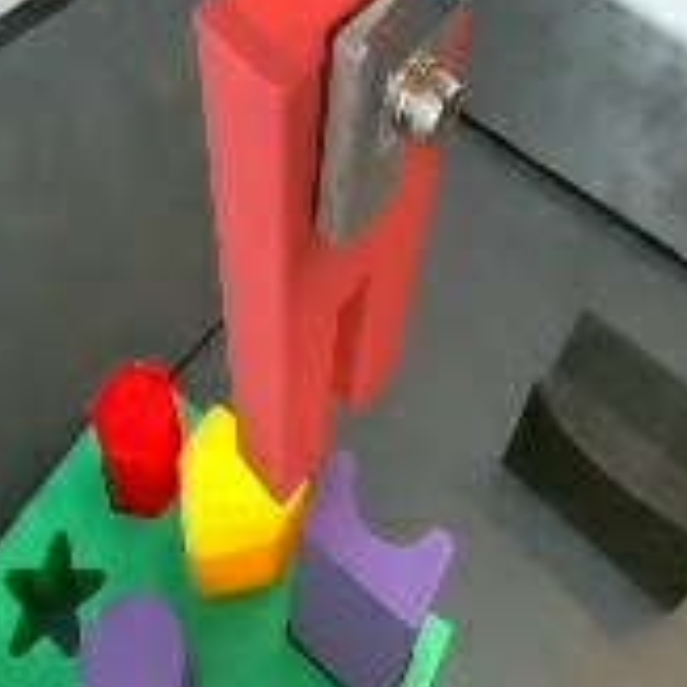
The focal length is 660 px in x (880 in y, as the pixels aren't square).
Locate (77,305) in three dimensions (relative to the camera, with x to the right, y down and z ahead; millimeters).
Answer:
(-183, -19, 437)

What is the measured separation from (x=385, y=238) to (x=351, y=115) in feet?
0.255

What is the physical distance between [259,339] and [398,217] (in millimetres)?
50

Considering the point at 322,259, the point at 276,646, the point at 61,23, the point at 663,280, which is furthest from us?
the point at 663,280

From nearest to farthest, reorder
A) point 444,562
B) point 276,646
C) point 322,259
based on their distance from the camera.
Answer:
1. point 322,259
2. point 444,562
3. point 276,646

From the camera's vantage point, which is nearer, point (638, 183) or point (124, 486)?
point (124, 486)

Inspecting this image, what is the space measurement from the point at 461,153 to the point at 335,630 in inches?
16.21

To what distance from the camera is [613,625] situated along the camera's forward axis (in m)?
0.442

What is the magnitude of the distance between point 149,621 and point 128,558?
0.235 ft

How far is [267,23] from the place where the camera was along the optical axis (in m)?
0.124

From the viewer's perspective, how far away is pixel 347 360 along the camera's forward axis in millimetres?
248

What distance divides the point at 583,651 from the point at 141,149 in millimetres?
383

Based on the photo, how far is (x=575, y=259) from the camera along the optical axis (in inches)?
23.08

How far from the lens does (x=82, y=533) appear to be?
1.235 feet

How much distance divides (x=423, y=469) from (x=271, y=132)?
37.3 centimetres

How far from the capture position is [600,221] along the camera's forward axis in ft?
2.000

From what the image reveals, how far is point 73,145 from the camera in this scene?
1.414 feet

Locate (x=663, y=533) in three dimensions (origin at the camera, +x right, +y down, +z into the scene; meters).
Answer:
(0.187, 0.083, 0.420)

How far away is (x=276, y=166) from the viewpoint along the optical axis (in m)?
0.129

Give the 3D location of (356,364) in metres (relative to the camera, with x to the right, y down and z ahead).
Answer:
(0.004, 0.005, 0.245)

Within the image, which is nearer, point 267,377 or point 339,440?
point 267,377

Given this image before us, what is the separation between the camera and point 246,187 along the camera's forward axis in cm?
14.2

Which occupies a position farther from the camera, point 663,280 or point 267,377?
point 663,280
